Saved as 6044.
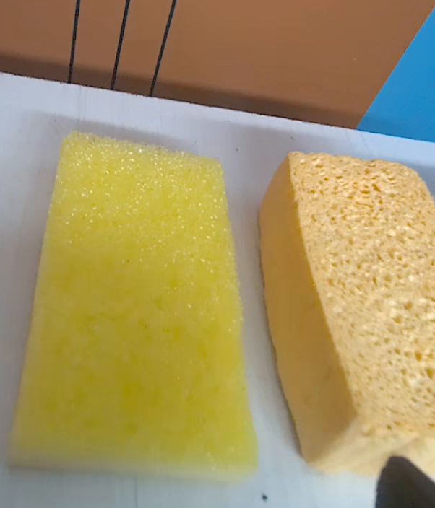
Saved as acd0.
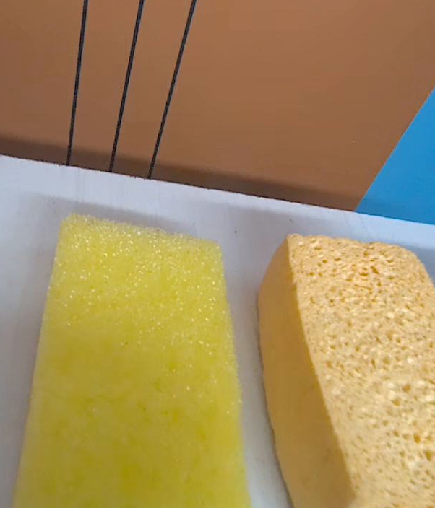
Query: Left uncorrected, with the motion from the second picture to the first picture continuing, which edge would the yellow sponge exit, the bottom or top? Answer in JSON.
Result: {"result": "top"}
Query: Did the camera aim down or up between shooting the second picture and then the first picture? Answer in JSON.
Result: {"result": "down"}
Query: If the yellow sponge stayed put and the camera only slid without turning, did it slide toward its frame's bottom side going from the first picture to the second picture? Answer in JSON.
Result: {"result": "no"}
